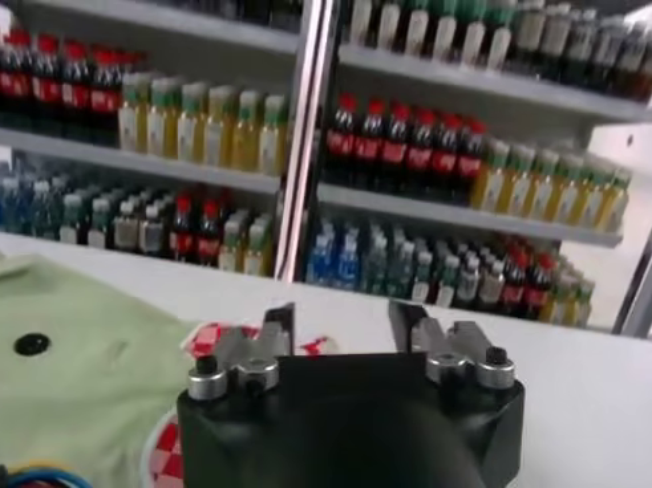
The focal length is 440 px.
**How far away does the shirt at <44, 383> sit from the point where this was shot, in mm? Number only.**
233

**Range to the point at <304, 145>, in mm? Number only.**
1042

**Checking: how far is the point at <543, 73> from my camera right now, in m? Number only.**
1.135

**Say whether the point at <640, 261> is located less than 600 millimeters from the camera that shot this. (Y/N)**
N

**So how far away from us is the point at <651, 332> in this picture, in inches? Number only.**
78.2

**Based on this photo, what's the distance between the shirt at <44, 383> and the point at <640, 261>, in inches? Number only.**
52.0

